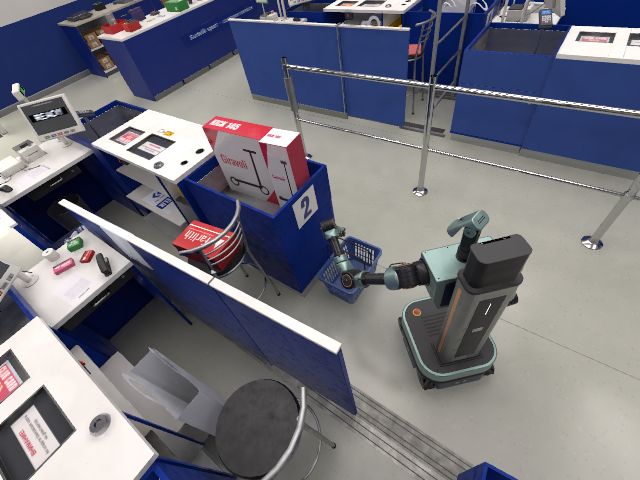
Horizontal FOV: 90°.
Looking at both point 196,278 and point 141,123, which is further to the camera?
point 141,123

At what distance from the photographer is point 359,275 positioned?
156.6 centimetres

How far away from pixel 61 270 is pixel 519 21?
4198mm

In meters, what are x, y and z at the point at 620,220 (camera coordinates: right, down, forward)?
(2.244, -0.146, 2.372)

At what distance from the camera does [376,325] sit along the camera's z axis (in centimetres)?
212.6

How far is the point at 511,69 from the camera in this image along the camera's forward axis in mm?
2549

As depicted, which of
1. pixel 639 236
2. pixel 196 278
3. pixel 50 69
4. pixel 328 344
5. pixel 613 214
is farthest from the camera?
pixel 50 69

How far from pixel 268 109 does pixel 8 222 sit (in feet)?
10.63

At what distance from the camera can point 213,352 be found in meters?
2.17

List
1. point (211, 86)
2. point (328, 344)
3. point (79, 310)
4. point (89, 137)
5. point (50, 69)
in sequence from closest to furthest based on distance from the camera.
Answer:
1. point (328, 344)
2. point (79, 310)
3. point (89, 137)
4. point (211, 86)
5. point (50, 69)

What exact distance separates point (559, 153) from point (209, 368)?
329.7 cm

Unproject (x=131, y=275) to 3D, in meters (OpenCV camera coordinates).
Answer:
(-1.075, 0.203, 1.813)

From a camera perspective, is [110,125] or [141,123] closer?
[141,123]

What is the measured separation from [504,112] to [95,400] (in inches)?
133.97

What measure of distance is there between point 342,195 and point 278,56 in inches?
82.18

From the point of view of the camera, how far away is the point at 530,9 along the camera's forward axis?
292.5 cm

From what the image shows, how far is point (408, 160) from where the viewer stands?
3195 mm

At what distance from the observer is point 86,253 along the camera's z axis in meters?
1.79

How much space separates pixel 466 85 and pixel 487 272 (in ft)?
7.93

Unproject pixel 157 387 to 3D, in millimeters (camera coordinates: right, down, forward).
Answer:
(-804, 730, 1573)

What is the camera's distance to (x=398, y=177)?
3.05 m

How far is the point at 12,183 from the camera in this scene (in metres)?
2.47

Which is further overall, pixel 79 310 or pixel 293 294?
pixel 293 294
